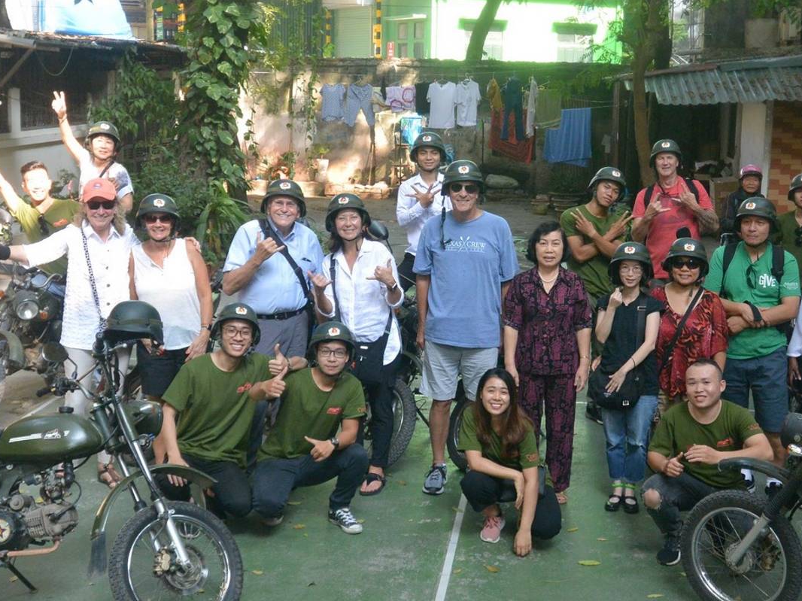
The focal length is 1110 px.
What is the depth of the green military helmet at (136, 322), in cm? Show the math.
Endpoints: (102, 331), (163, 331)
Physical span ≈ 29.1 cm
Span in pixels = 163 − 102 = 61 px
Depth = focal length × physical span / span in pixels = 1110 × 29.1 / 61 = 529.5 cm
